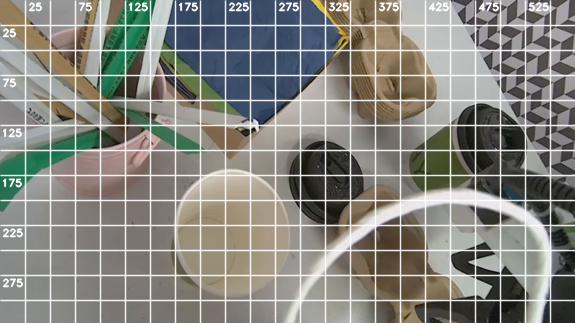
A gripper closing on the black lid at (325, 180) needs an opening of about 7.7 cm.
